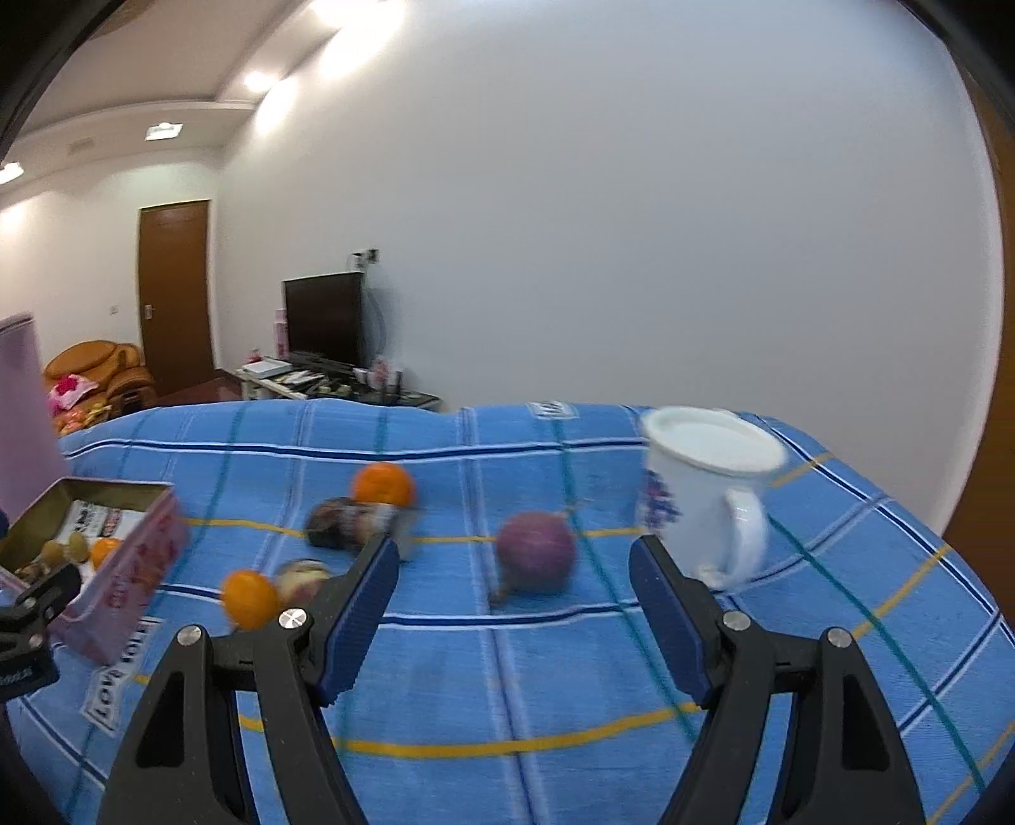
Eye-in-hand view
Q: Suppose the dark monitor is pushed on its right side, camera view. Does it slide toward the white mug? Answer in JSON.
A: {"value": "no"}
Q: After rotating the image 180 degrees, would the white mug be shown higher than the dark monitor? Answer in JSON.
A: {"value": "yes"}
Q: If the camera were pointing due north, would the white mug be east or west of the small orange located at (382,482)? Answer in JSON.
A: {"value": "east"}
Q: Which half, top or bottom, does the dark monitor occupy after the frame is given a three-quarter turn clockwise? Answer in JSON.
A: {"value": "bottom"}
